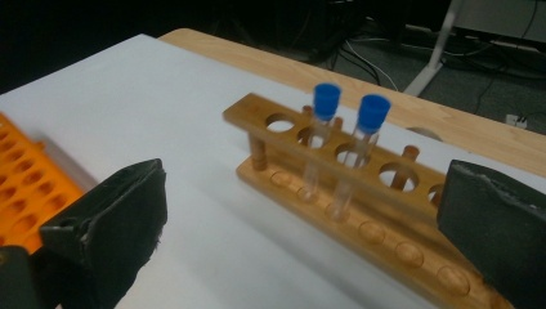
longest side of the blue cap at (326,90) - 2.0 cm
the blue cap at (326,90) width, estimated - 1.4 cm
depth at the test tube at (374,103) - 15.4 cm
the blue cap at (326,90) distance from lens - 16.5 cm
